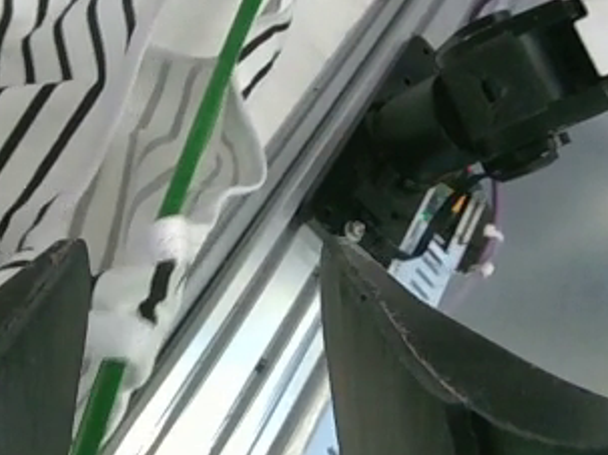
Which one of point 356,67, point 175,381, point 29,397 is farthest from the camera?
point 356,67

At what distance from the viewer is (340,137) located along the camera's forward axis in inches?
20.62

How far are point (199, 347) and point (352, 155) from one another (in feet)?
0.558

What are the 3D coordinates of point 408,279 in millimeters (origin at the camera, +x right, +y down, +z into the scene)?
(66, 33, 529)

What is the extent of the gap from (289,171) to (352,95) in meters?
0.084

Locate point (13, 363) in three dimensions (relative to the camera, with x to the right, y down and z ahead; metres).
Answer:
(-0.034, 0.016, 0.090)

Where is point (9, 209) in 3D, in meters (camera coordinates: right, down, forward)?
(-0.133, -0.008, 0.342)

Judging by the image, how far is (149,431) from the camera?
15.28 inches

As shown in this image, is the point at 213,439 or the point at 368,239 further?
the point at 368,239

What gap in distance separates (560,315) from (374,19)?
0.262m

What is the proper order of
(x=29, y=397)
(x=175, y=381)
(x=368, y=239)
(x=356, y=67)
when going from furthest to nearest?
(x=356, y=67) > (x=368, y=239) > (x=175, y=381) > (x=29, y=397)

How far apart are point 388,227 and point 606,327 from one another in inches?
9.43

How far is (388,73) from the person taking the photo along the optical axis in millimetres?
565

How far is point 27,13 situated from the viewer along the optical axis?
0.379m

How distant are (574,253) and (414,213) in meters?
0.185

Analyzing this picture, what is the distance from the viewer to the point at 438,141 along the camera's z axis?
19.23 inches

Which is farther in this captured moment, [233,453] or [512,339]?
[512,339]

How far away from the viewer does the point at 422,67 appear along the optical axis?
58.9 centimetres

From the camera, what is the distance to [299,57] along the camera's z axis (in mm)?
526

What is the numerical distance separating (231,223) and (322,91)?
0.421 feet

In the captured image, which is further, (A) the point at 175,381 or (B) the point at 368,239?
(B) the point at 368,239

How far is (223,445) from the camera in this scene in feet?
1.353

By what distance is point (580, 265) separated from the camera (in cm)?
65.7
